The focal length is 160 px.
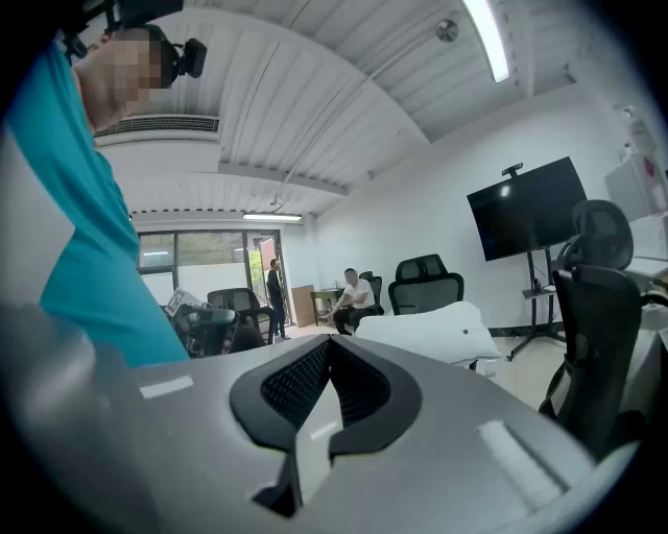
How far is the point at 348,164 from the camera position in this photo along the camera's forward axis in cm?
236.5

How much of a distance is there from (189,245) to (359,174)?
3.99m

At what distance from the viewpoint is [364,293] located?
7.218ft

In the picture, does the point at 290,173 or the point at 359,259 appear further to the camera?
the point at 359,259

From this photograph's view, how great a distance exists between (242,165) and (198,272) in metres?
2.58

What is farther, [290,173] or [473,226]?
[290,173]

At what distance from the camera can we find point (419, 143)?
72.61 inches

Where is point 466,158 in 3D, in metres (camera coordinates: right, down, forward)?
(1.672, -1.327, 1.411)

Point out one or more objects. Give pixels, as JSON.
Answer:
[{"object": "cushion", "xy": [427, 335]}]

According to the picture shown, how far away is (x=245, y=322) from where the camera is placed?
2.799ft

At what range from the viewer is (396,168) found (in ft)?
7.35

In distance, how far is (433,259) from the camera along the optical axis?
917 mm

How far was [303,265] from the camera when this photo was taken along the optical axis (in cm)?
409.8

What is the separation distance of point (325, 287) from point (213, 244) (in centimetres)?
291.3

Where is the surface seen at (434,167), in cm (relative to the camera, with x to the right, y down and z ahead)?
(140.4, -133.0, 176.7)

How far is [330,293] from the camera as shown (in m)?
3.25

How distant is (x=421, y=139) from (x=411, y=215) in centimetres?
110.3

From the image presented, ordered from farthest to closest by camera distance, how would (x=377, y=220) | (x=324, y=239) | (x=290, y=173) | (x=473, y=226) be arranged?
(x=324, y=239), (x=377, y=220), (x=290, y=173), (x=473, y=226)
